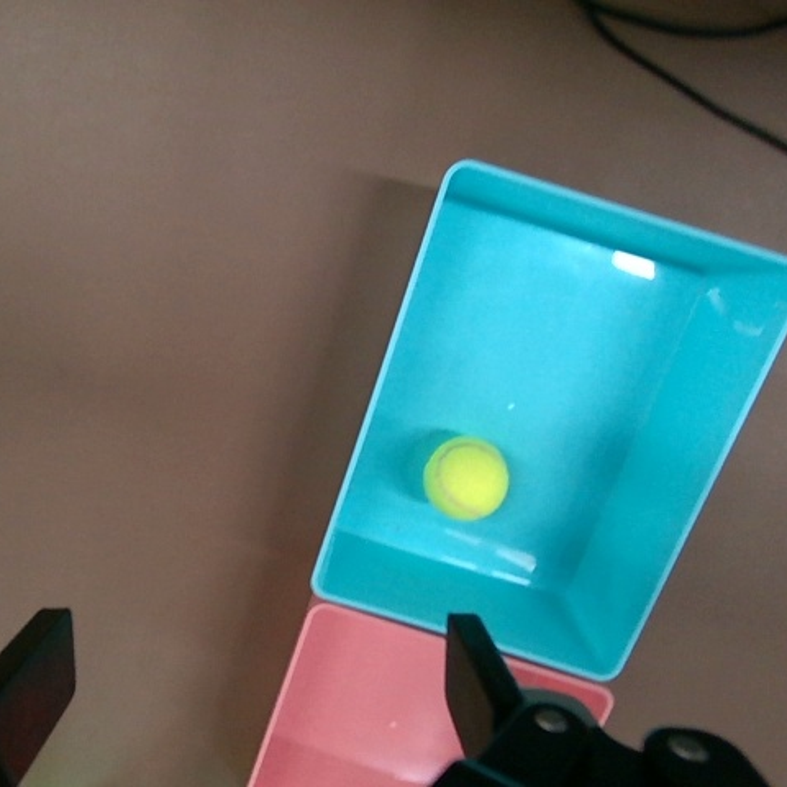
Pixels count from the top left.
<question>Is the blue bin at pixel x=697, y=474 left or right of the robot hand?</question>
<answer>Aligning the TCP with the blue bin at pixel x=697, y=474 requires a shift to the right.</answer>
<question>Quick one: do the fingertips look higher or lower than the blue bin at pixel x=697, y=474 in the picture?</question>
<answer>The fingertips are lower in the picture.</answer>
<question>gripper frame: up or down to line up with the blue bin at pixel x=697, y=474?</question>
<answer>For pointing at the blue bin at pixel x=697, y=474, the required vertical shift in gripper coordinates is down.</answer>
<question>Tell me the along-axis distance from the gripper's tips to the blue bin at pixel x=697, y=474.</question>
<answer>In the gripper's forward direction, the gap from the tips to the blue bin at pixel x=697, y=474 measures 27.2 centimeters.</answer>
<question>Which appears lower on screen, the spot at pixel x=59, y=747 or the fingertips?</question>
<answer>The spot at pixel x=59, y=747 is lower in the photo.</answer>
